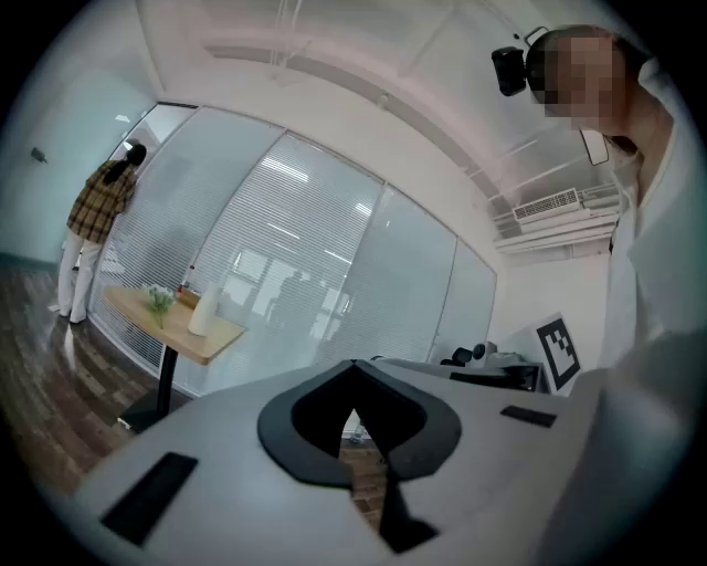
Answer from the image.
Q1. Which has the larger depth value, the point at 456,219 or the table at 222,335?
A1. The point at 456,219.

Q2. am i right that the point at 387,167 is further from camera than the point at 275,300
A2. Yes.

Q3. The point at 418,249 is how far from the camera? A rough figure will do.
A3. Close to 151 cm.

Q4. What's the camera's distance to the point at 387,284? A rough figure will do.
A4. 136 cm from the camera.

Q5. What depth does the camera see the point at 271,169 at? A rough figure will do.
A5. 110 cm, roughly.

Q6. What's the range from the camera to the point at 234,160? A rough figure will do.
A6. Around 98 cm.

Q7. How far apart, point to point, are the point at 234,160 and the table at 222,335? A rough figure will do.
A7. Straight line: 130 cm.

